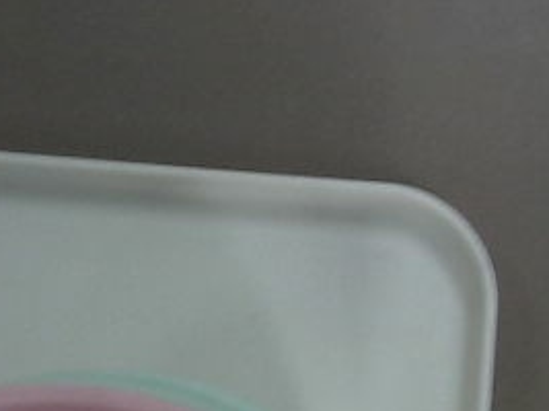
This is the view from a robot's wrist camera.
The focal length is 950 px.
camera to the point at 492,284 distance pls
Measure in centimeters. 27.8
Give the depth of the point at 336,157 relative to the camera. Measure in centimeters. 29.1
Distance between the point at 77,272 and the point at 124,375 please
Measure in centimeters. 3.3
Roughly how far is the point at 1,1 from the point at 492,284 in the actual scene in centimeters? 17.2
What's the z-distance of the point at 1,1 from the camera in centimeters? 30.1
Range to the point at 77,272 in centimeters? 28.4
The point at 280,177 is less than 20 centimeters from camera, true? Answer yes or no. no
